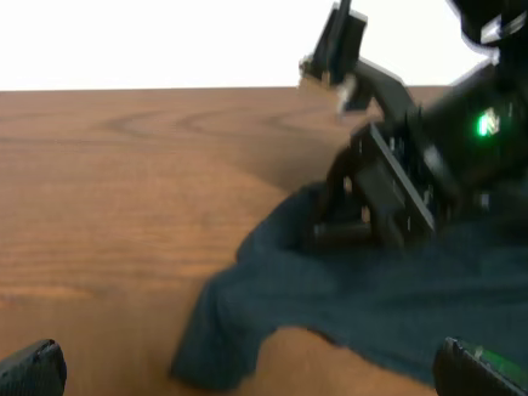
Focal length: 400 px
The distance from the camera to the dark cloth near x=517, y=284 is 346 millimeters.
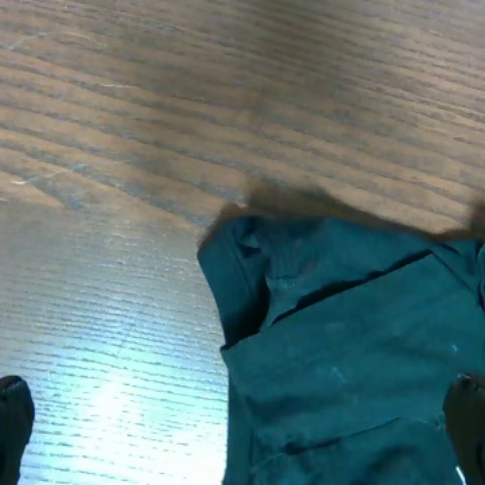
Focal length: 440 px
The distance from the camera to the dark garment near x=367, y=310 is 229 millimeters.
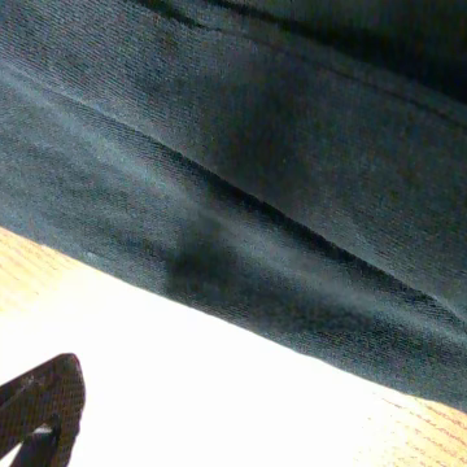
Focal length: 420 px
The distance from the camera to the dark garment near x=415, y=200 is 85 millimeters.
